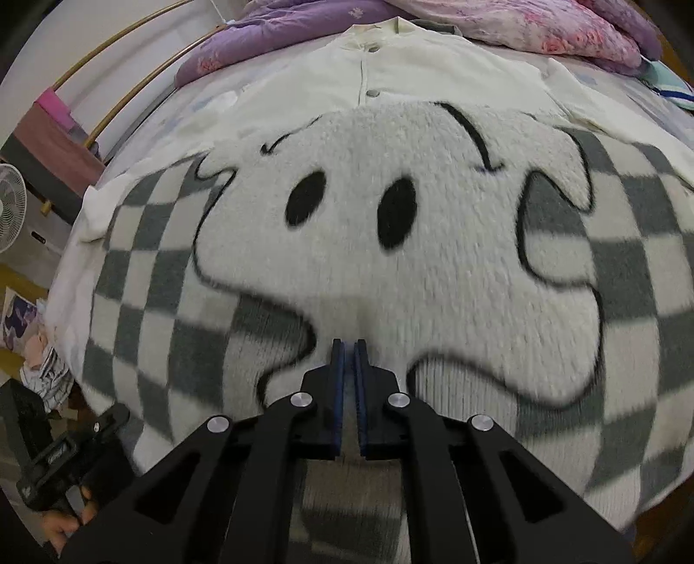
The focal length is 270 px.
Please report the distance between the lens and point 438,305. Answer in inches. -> Approximately 4.1 inches.
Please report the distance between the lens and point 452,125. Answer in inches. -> Approximately 4.9 inches.
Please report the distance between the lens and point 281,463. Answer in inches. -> Approximately 2.1 inches.
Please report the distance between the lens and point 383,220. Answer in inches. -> Approximately 4.8 inches.
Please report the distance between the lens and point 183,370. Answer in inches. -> Approximately 5.3 inches.
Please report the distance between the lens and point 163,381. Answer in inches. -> Approximately 5.4 inches.
